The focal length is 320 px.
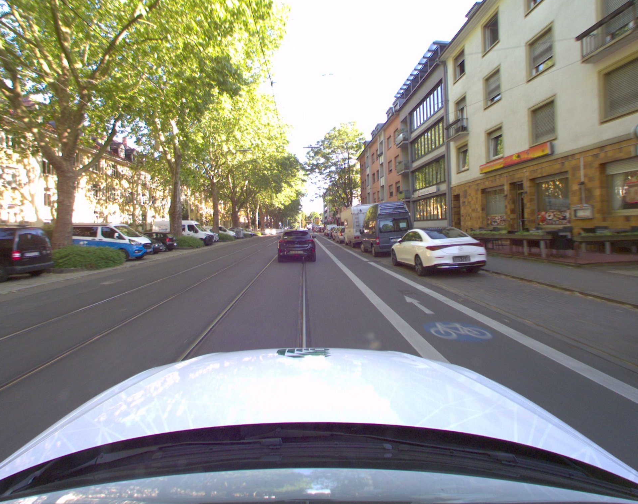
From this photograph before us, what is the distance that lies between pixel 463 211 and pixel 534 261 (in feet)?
38.6

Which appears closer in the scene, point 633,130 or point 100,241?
point 633,130

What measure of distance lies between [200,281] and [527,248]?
42.1 ft

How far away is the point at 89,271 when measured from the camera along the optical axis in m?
12.8

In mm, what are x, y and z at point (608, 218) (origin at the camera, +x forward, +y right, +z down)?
(12053, 10101, -1213)

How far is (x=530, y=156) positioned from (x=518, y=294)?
11.2m

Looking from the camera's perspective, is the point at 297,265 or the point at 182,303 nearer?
the point at 182,303

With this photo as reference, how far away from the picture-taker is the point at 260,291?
25.4 feet

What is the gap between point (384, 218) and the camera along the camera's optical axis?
53.1 feet

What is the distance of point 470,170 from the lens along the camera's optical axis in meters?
21.0

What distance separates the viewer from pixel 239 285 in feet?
28.6

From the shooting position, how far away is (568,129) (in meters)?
13.4

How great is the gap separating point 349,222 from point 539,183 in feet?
36.9

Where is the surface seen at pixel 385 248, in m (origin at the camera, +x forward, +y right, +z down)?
(16.18, 3.18, -0.20)

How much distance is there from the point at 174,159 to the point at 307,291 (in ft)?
68.4

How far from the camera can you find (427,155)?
91.6 feet

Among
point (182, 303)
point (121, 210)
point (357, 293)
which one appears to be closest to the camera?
point (182, 303)

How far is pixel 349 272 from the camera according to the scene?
35.8 feet

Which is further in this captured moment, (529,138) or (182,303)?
(529,138)

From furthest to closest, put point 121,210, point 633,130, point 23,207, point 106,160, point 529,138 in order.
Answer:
point 121,210 → point 106,160 → point 23,207 → point 529,138 → point 633,130

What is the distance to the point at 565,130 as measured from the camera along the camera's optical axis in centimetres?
1355

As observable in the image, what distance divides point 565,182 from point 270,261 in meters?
13.1

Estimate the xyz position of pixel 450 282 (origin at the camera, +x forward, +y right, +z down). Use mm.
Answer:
(8754, 3376, 762)
